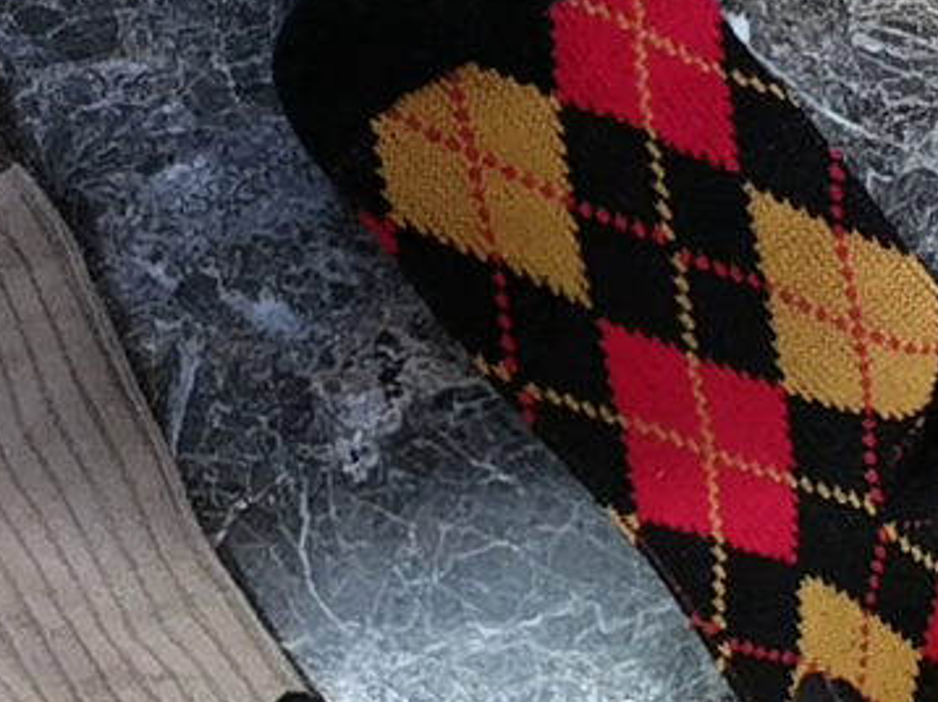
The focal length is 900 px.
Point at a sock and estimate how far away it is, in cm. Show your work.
Position in the image: (520, 82)
Edges: (601, 502), (915, 262)
Apparent span = √((915 − 601)² + (502 − 262)²) = 395 px
Real span ≈ 7.0 cm
Distance from the camera = focal length × real span ÷ apparent span = 900 × 7.0 ÷ 395 = 15.9 cm
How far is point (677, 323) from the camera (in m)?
0.158
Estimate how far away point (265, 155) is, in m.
0.150
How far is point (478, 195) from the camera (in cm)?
15.0
